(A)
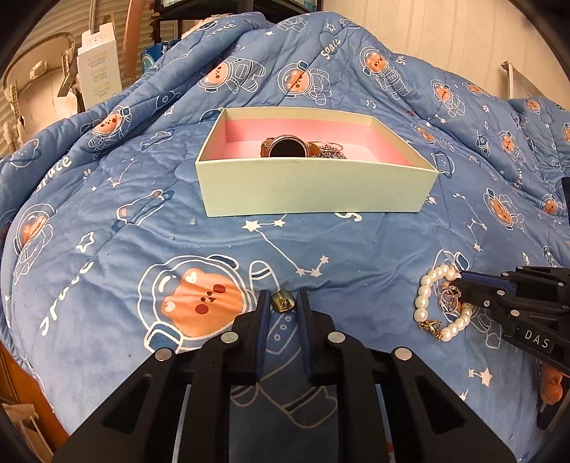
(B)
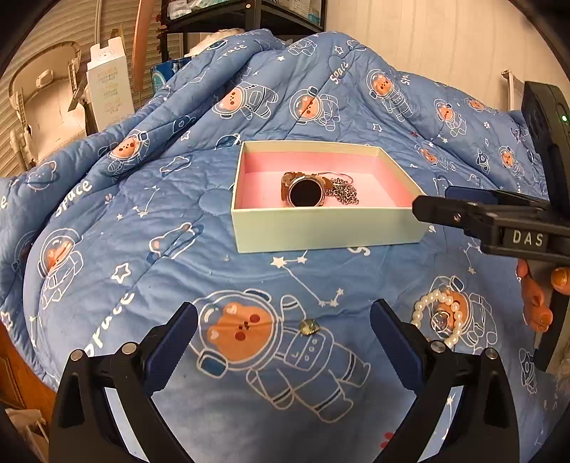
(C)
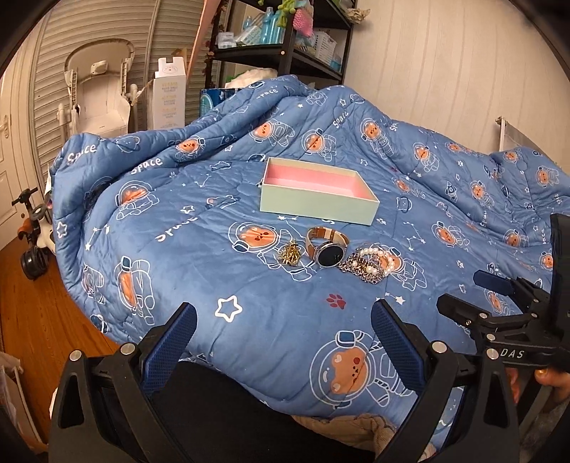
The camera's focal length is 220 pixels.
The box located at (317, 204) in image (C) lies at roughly 348 mm from the camera.
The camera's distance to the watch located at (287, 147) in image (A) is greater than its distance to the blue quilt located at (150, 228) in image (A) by 43 mm.
